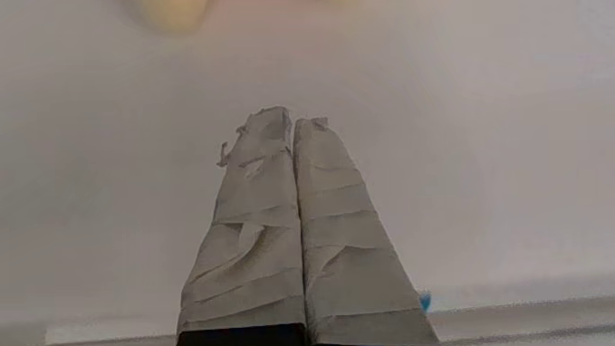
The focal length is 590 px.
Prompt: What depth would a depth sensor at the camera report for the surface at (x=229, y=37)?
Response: 25 cm.

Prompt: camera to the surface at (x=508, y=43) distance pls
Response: 26 cm.

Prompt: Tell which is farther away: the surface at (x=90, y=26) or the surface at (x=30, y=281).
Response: The surface at (x=90, y=26).

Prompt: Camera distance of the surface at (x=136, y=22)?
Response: 24 cm.

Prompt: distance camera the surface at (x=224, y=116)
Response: 24 cm.

